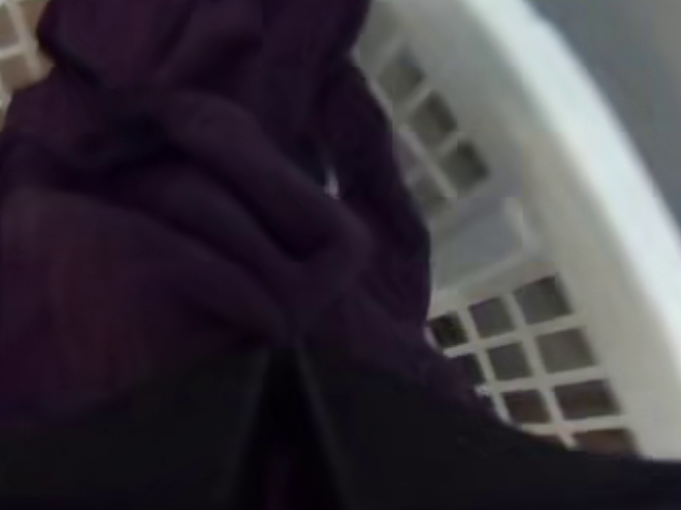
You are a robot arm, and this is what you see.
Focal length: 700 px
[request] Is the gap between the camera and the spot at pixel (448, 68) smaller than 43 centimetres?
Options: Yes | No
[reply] Yes
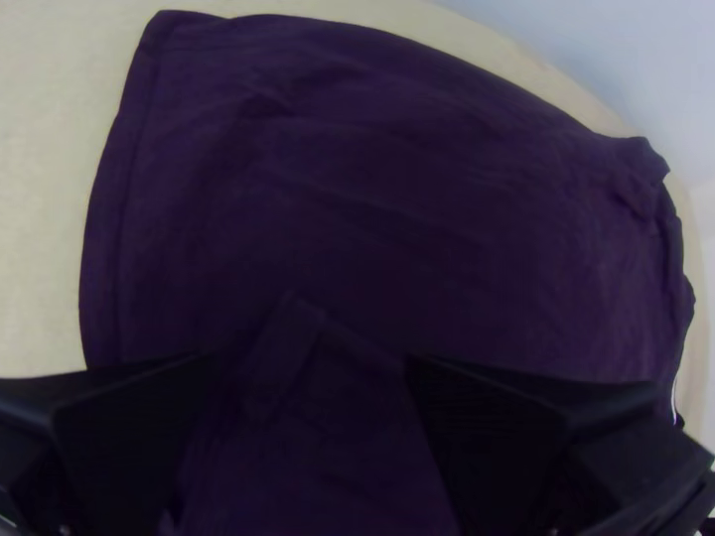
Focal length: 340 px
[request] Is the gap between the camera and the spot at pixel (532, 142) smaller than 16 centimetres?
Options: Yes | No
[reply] No
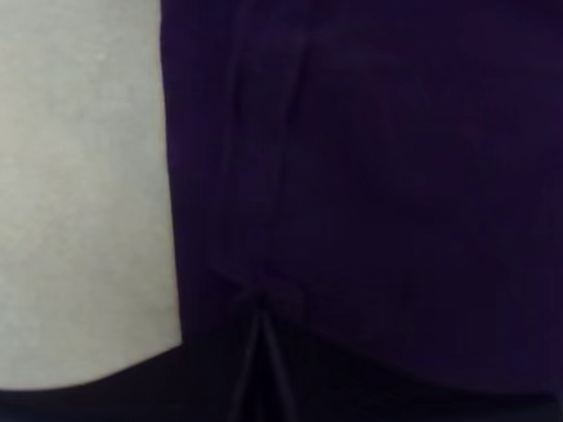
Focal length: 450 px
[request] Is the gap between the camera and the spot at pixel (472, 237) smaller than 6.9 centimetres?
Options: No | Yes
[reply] No
